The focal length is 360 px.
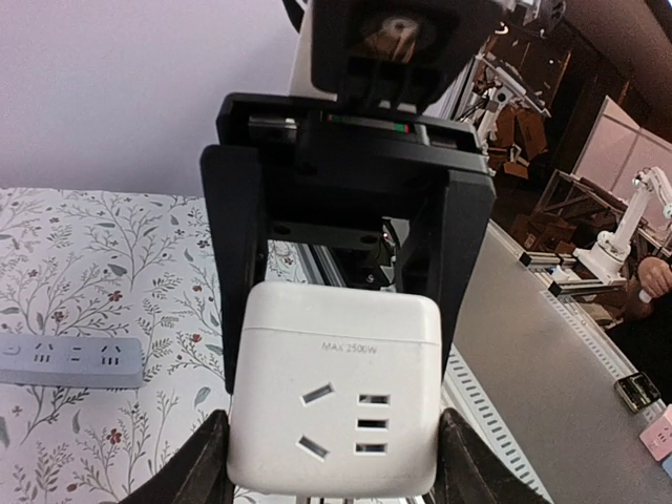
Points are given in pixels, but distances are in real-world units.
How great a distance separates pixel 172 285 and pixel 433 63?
0.42m

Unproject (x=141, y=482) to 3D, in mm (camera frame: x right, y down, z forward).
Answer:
(-154, 190, 217)

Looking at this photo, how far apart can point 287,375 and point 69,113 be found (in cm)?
67.1

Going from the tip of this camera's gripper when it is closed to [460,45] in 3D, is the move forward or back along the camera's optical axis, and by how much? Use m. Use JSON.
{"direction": "back", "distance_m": 0.024}

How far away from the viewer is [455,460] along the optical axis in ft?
0.24

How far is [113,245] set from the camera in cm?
43.8

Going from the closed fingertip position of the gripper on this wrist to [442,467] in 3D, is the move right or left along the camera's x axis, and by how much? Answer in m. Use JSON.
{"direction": "right", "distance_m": 0.030}

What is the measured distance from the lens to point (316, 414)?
81 millimetres

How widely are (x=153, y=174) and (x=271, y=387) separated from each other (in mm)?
647

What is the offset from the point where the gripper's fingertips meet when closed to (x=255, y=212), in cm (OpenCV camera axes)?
(-2.4, -6.3, 1.5)

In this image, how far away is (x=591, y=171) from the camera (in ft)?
9.87

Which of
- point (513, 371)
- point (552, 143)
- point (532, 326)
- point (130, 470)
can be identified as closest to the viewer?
point (130, 470)

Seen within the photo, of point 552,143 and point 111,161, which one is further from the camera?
point 552,143

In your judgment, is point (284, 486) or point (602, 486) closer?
point (284, 486)

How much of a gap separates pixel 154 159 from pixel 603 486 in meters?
0.88

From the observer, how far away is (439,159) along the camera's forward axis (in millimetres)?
117

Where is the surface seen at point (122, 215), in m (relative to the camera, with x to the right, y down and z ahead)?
(-0.332, -0.048, 0.498)

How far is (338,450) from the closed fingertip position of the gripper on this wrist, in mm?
15

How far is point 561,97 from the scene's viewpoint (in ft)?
12.88

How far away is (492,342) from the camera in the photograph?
493mm

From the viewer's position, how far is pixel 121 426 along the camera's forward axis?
9.84 inches

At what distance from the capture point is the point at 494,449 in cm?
32.9

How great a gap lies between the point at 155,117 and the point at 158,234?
0.754ft

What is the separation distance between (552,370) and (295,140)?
551 mm

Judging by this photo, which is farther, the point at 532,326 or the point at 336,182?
the point at 532,326

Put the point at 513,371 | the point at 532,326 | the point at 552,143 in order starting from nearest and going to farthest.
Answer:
the point at 513,371 → the point at 532,326 → the point at 552,143

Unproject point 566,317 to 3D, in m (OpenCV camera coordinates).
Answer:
(0.477, 0.146, 0.617)
